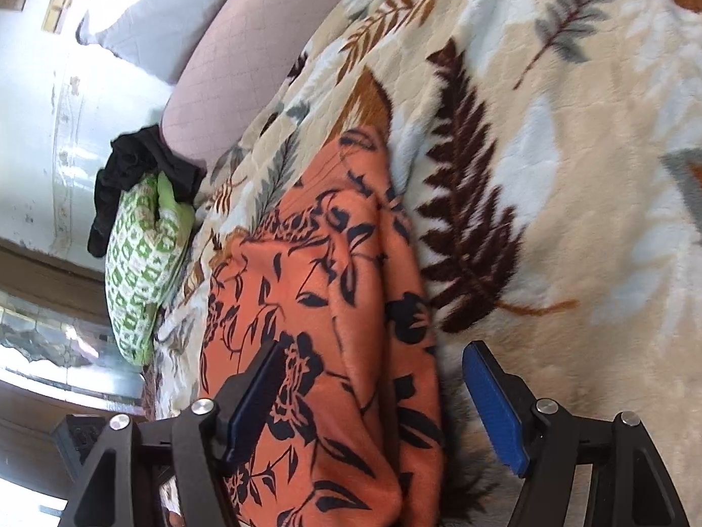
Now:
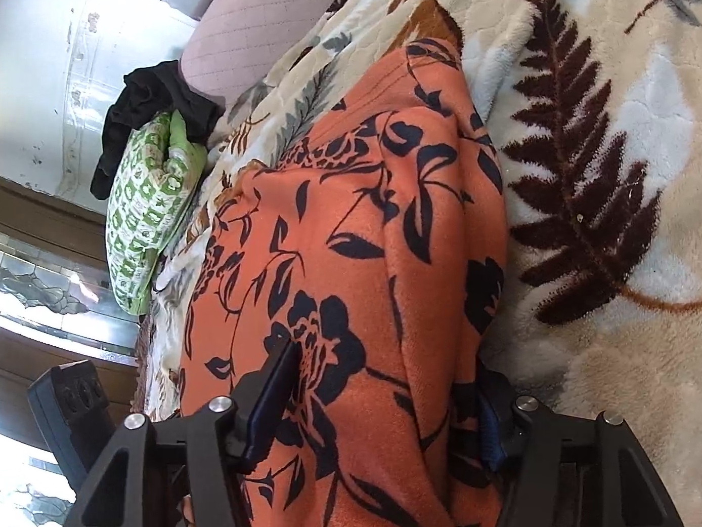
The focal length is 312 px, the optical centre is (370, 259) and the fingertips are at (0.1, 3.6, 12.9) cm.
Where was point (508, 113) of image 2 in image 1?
[421, 178]
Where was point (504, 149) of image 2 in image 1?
[417, 209]
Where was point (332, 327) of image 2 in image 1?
[304, 351]
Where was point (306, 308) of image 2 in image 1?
[287, 342]
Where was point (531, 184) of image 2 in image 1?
[434, 235]
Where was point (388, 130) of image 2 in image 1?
[329, 212]
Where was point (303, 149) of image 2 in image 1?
[275, 219]
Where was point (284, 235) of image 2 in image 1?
[268, 292]
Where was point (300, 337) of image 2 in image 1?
[286, 359]
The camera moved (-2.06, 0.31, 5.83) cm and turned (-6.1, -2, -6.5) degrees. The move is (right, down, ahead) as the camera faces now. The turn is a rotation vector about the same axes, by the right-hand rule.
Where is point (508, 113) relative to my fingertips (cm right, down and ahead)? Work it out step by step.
Same point in image 1: (421, 178)
Lens distortion: too large to triangulate
Depth by eye ≈ 12.9 cm
Right of the camera ≈ 6.7 cm
Down from the camera ≈ -7.1 cm
From the fingertips = (right, down, depth) − fingertips = (6.7, -7.1, 12.9) − (0.1, 3.6, 12.9) = (6.6, -10.7, 0.0) cm
Would the fingertips close on that exact spot? no
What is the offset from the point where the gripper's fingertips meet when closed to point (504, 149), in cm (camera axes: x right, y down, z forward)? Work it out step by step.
Same point in image 1: (417, 209)
Lens distortion: too large to triangulate
Depth by eye ≈ 12.5 cm
Right of the camera ≈ 6.1 cm
Down from the camera ≈ -5.0 cm
From the fingertips = (right, down, depth) − fingertips = (6.1, -5.0, 12.5) − (0.1, 3.6, 12.9) = (6.0, -8.6, -0.4) cm
Would the fingertips close on that exact spot? no
